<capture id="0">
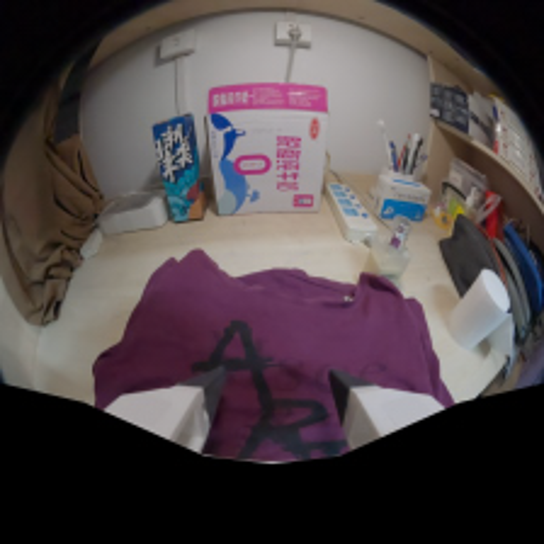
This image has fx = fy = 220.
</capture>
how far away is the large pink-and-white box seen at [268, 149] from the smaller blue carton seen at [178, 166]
approx 6.8 inches
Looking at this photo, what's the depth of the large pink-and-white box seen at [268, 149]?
The large pink-and-white box seen at [268, 149] sits about 13.5 inches away.
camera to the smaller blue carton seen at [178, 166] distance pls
I'd estimate 13.3 inches.
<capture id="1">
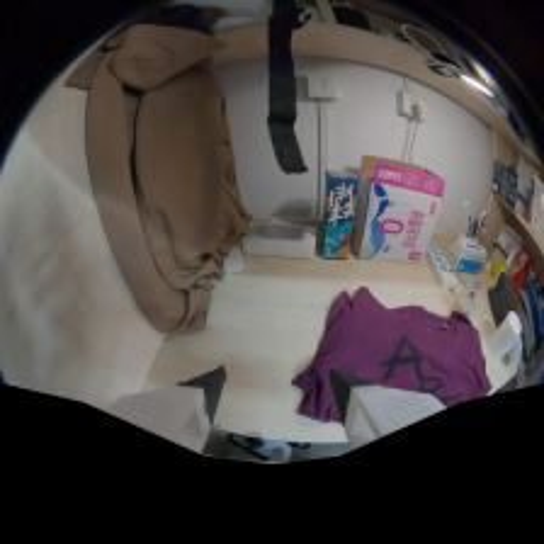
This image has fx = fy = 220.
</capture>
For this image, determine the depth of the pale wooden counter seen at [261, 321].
Somewhere near 16.9 inches.
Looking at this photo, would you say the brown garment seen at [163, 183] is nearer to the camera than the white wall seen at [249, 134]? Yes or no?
Yes
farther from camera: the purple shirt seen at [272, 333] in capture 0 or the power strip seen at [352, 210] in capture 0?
The power strip is farther.
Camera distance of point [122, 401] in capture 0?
Looks like 2.6 inches.
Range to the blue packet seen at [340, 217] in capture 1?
It's roughly 19.2 inches from the lens.
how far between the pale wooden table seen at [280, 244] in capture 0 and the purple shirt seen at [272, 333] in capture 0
Close to 7.4 inches.
